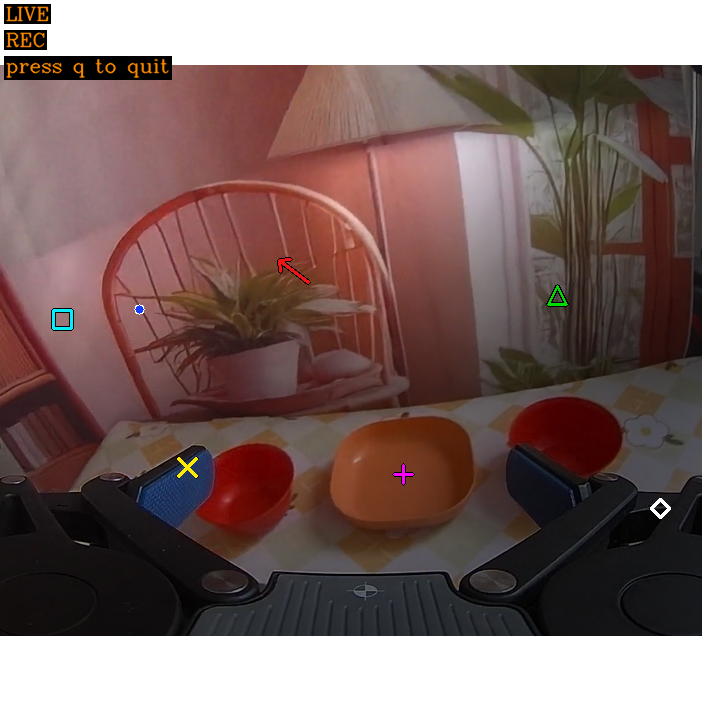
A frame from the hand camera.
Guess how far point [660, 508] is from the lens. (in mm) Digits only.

75

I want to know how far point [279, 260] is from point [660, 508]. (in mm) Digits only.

551

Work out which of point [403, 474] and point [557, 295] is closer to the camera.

point [403, 474]

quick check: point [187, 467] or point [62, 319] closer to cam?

point [187, 467]

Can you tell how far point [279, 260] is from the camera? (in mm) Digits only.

581

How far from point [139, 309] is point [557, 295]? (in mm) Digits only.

605

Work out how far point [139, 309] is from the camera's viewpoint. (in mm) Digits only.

595

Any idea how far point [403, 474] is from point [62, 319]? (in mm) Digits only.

531

